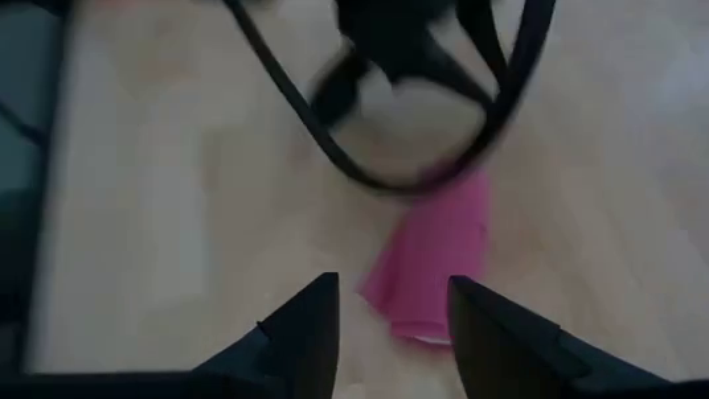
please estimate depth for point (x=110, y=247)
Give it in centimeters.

About 30.4 centimeters from the camera.

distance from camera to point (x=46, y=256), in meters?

It's about 0.305 meters away.

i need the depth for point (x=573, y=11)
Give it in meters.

The depth is 0.367 meters.

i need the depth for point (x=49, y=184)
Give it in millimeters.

Depth: 337 millimeters.

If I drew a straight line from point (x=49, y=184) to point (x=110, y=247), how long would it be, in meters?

Straight line: 0.088 meters.

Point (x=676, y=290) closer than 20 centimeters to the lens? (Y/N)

N

